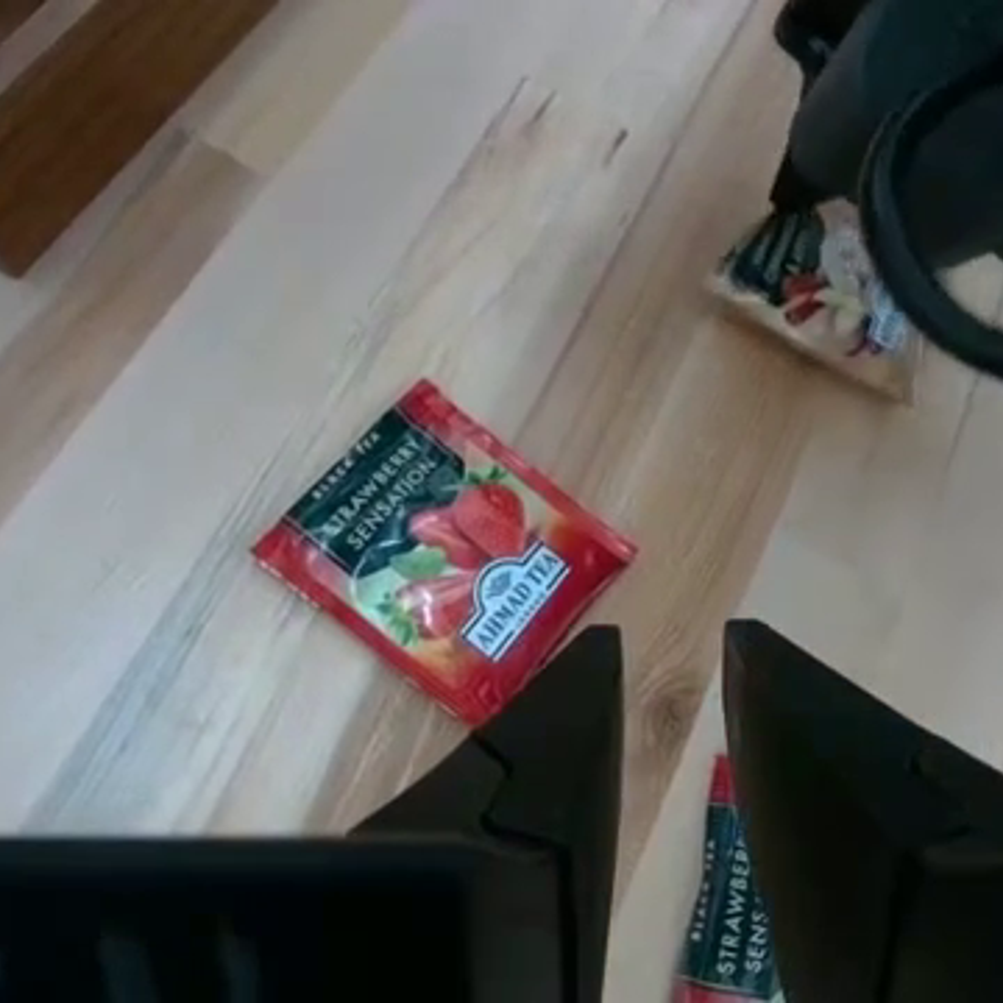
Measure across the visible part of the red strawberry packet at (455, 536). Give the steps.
Real span ≈ 6.4 cm
Edge pixels: (368, 645), (519, 458)
Span in the image = √((519 − 368)² + (645 − 458)²) = 240 px
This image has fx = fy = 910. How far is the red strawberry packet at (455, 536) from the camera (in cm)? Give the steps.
Distance = focal length × real span ÷ span in the image = 910 × 6.4 ÷ 240 = 24.3 cm
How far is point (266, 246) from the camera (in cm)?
25.4
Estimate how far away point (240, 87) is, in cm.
26.9
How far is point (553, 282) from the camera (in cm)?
27.1
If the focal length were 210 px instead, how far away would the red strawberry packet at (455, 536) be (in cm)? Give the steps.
Distance = focal length × real span ÷ span in the image = 210 × 6.4 ÷ 240 = 5.6 cm
